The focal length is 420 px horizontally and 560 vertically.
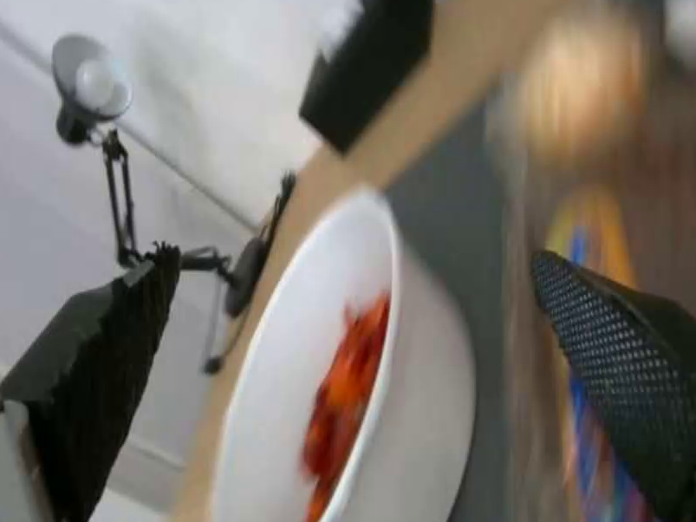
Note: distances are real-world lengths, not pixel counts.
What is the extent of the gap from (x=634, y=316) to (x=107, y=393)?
11.1cm

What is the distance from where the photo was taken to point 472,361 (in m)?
0.29

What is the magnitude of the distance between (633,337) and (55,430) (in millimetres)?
111

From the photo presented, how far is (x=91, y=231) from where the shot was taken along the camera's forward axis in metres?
1.13

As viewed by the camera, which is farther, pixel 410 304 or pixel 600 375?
pixel 410 304

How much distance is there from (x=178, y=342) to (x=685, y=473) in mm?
1112

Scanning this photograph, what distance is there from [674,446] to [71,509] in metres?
0.11

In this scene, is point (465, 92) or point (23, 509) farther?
point (465, 92)

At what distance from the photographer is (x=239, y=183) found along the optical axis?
3.192 ft

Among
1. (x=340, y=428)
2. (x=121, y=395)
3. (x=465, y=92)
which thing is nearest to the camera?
(x=121, y=395)

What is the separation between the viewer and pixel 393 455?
0.23 m

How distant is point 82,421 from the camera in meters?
0.08

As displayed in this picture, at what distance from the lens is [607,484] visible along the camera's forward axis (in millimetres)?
204

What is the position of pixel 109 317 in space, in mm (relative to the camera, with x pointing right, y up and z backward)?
(-51, -9, -87)

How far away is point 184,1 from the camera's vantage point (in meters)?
0.72

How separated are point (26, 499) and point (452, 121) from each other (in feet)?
1.45

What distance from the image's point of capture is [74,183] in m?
1.05

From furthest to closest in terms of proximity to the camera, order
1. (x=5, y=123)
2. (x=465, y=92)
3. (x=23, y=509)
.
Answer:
(x=5, y=123), (x=465, y=92), (x=23, y=509)

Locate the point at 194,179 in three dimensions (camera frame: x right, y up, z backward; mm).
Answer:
(-370, 148, -992)

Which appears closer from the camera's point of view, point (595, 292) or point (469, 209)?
point (595, 292)

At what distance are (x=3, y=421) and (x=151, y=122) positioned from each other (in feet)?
3.14

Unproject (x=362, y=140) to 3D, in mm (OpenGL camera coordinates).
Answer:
(21, 138, -649)

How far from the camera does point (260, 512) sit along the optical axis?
1.102ft
